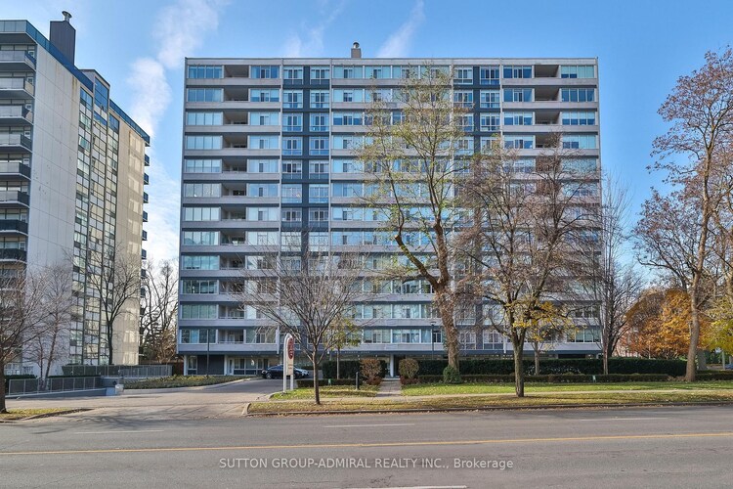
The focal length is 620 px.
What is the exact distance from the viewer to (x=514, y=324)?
22.1 m

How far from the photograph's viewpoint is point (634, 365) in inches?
1634

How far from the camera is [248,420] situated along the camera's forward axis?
761 inches

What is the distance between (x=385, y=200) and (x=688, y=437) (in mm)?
25427

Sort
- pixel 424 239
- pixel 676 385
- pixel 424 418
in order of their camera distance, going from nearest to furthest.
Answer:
pixel 424 418 < pixel 676 385 < pixel 424 239

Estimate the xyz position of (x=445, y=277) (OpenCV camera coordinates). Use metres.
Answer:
(4.13, 1.72, 32.62)

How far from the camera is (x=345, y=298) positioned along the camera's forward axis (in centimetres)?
2788

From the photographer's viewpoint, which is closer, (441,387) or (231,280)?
(441,387)

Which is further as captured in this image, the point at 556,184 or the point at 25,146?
the point at 25,146

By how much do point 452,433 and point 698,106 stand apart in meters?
26.4

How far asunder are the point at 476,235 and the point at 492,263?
2.91 meters

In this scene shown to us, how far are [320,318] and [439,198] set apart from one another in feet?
47.8

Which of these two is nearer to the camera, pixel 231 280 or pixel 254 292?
pixel 254 292

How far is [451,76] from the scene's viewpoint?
113 ft

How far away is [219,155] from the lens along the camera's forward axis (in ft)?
228

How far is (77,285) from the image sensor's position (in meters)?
66.3

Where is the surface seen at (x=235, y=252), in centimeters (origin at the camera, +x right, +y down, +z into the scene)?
(-1437, 91, 6794)

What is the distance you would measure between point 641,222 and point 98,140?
198 ft

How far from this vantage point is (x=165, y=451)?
12.5 metres

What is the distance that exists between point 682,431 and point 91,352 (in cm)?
6725

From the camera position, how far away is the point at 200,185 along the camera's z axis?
2719 inches

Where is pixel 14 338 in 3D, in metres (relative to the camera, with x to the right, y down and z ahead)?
(-12.66, 3.39, 22.34)

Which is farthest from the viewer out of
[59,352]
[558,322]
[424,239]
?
[424,239]
